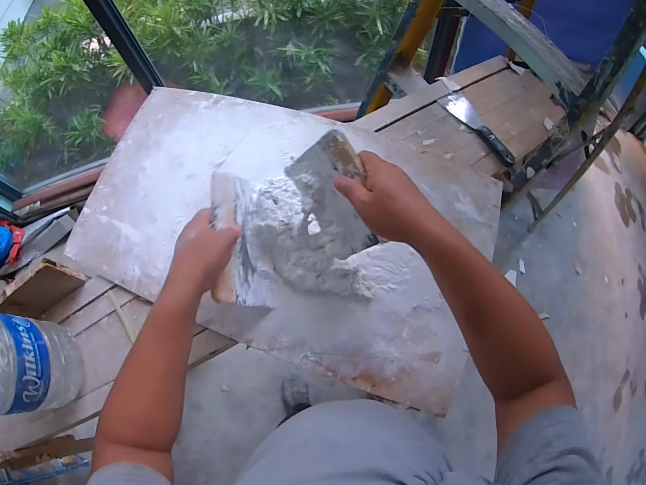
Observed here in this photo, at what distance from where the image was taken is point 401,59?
0.746m

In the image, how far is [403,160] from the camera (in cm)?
59.9

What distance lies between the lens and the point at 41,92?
1280 mm

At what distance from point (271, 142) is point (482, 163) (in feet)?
1.331

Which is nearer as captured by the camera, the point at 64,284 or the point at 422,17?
the point at 64,284

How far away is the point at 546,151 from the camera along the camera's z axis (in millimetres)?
495

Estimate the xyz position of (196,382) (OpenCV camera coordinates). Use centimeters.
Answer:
(-51.1, 58.4, 126.6)

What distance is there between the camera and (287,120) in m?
0.617

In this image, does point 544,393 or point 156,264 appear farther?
point 156,264

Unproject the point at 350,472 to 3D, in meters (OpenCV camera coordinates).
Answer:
(0.036, 0.213, 0.269)

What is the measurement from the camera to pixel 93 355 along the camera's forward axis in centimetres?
47.3

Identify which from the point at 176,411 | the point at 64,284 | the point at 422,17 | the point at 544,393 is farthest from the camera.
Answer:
the point at 422,17

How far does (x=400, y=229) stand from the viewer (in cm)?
35.4

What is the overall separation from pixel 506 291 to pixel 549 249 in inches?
61.67

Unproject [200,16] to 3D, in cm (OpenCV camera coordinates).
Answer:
(-61.6, -129.0, 152.6)

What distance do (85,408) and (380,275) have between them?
1.835 ft

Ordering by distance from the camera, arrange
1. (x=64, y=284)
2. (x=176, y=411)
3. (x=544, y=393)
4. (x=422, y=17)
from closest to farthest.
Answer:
(x=544, y=393)
(x=176, y=411)
(x=64, y=284)
(x=422, y=17)

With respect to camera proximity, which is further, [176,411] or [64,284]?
[64,284]

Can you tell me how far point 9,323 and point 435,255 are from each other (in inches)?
22.30

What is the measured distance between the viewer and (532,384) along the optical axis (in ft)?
0.974

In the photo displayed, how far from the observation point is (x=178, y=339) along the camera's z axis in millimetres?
352

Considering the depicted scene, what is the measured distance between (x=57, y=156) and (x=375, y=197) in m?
1.966

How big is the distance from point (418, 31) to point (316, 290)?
24.45 inches
